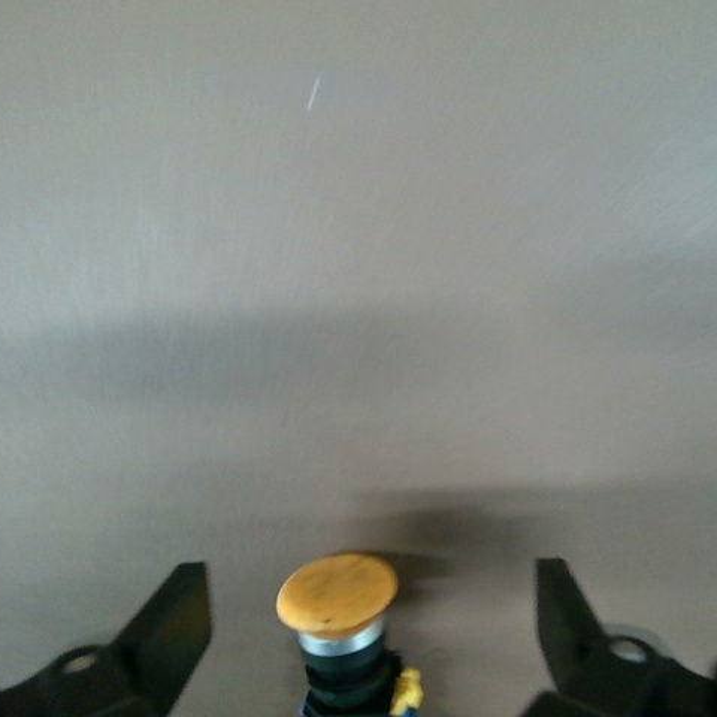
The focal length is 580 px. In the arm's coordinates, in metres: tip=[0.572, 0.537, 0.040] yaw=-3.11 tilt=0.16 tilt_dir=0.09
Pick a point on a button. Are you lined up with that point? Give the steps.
Button: pixel (336, 596)
Going straight down, the gripper lands at: (395, 521)
Gap right in the image ≈ -0.016 m
Gap up in the image ≈ -0.018 m
Image right, in the arm's axes = (cos(yaw), sin(yaw)) = (cos(-3.11), sin(-3.11)) = (-1.000, -0.032)
Image up, in the arm's axes = (-sin(yaw), cos(yaw)) = (0.032, -1.000)
Move = gap right * image right + gap up * image up = -0.016 * (-1.000, -0.032) + (-0.018) * (0.032, -1.000) = (0.015, 0.019) m
Goal = tip + move = (0.572, 0.537) + (0.015, 0.019) = (0.587, 0.556) m
Distance to move = sqrt(0.015^2 + 0.019^2) = 0.024 m
Lined up (within 0.02 m)? 0.024 >= 0.02, so no
